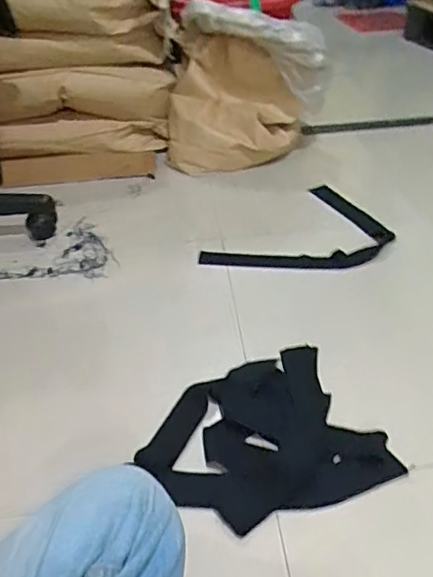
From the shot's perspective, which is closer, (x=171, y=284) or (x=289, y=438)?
(x=289, y=438)

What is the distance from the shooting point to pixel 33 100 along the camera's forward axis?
151.1cm

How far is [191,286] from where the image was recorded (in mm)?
1014

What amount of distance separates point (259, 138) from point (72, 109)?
548mm

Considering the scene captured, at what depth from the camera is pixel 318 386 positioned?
0.769 metres

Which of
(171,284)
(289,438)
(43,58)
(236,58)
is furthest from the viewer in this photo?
(43,58)

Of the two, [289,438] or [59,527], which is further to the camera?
[289,438]

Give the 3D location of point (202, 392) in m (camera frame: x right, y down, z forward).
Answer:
(-0.019, 0.145, 0.766)

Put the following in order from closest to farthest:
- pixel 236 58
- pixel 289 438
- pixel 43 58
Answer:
1. pixel 289 438
2. pixel 236 58
3. pixel 43 58

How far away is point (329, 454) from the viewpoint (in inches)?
26.77

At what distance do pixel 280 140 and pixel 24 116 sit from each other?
0.741 m

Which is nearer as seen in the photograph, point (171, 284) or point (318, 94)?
point (171, 284)

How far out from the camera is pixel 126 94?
1.505 metres

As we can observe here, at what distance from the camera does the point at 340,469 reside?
662 millimetres

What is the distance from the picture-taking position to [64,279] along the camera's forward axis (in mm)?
1060

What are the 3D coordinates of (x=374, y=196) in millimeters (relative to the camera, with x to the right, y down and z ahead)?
(442, -256, 1532)

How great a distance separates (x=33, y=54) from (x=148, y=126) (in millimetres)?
326

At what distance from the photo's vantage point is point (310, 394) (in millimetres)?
755

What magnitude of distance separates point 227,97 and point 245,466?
97.3cm

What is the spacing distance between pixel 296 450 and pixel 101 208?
0.797 metres

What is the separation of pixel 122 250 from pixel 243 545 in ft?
2.166

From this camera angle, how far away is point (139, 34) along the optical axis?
132.9cm

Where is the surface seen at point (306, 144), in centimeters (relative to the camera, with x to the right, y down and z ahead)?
(23.8, -38.1, 145.8)
